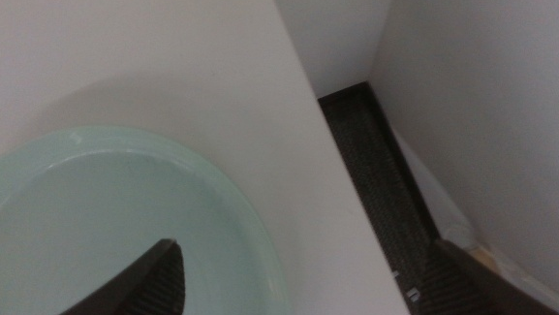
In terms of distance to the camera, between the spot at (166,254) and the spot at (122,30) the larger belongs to the spot at (122,30).
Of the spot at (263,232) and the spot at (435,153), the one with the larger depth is the spot at (435,153).
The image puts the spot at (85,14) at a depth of 24 centimetres.
